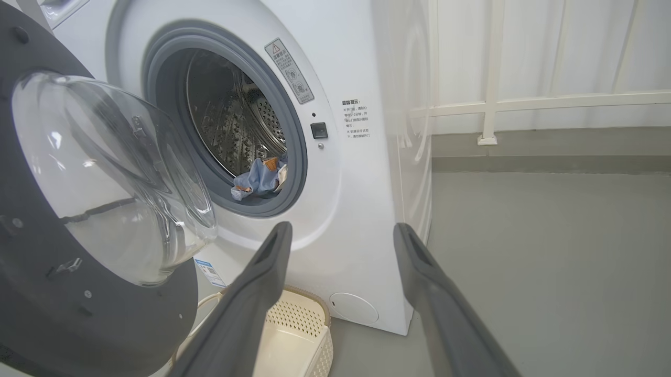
Q: Is it the case that the spot at pixel [345, 262] lies farther from the camera than the spot at pixel [504, 72]? Return a boolean.
A: False
Q: farther from camera: the spot at pixel [252, 71] or the spot at pixel [538, 256]?
A: It would be the spot at pixel [538, 256].
Q: Give the depth of the spot at pixel [343, 192] relative to the camera.
A: It's about 364 millimeters away.
Q: how far between the spot at pixel [252, 71] and the spot at pixel [538, 256]
A: I'd say 728 millimeters.
Q: Distance of the spot at pixel [326, 123] from the lens?
A: Depth: 334 millimeters.
Q: The spot at pixel [107, 35] is how far from the spot at pixel [343, 192]?
A: Roughly 437 millimeters.
